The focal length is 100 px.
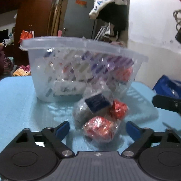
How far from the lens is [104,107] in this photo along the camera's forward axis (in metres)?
0.156

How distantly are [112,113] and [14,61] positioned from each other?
2.540 metres

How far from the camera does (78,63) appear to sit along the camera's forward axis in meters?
0.179

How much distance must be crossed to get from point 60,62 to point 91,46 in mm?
59

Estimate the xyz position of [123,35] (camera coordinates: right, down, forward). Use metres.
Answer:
(0.413, -0.731, 1.170)

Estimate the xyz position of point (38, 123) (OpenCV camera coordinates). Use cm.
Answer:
(-9.0, 5.4, 15.6)

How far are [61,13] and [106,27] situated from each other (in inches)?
55.57

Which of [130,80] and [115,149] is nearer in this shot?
[115,149]

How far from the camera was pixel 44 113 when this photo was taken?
17.9cm

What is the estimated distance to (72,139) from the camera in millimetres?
143

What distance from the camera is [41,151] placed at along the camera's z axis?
54mm

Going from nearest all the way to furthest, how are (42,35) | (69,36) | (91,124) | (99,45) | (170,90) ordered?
(91,124), (99,45), (170,90), (42,35), (69,36)

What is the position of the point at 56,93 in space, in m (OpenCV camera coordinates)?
(-0.071, 0.006, 0.206)

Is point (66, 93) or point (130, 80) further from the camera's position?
point (130, 80)

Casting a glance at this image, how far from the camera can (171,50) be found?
565 millimetres

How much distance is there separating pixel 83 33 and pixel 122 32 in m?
1.468

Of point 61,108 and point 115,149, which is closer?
point 115,149

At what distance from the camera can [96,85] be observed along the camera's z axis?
0.219 m

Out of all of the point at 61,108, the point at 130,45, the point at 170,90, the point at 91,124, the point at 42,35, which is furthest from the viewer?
the point at 42,35

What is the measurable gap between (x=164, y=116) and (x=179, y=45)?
654 millimetres

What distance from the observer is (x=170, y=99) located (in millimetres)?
112

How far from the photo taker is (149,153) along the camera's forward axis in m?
0.047

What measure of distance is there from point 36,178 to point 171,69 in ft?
2.843
